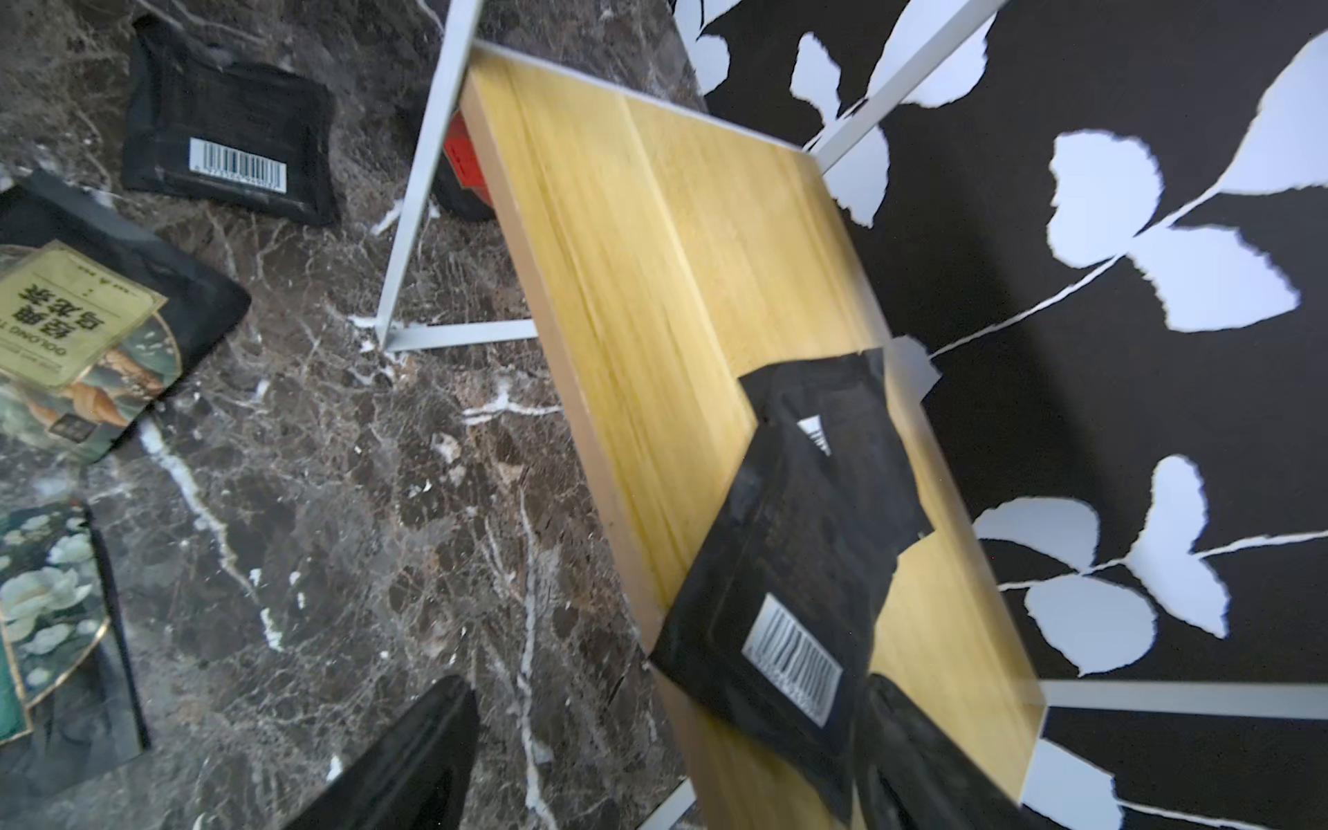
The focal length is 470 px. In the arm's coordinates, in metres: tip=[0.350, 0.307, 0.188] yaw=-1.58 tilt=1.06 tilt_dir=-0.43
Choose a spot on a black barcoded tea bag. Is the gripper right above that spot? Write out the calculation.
Black barcoded tea bag: at (228, 122)
Spot straight below the gripper: (442, 678)
Error right in the picture ≈ -0.154 m
Error up in the picture ≈ 0.233 m
Picture right, in the arm's axes = (cos(yaw), sin(yaw)) = (cos(-1.58), sin(-1.58)) = (-0.009, -1.000)
Picture up, in the arm's axes = (-sin(yaw), cos(yaw)) = (1.000, -0.009)
Move = error right × picture right + error up × picture up = -0.154 × (-0.009, -1.000) + 0.233 × (1.000, -0.009) = (0.234, 0.152) m
New position = tip + move = (0.350, 0.307) + (0.234, 0.152) = (0.584, 0.459) m
Distance to move = √(0.234² + 0.152²) = 0.279 m
Lined up (within 0.02 m)? 0.279 ≥ 0.02, so no
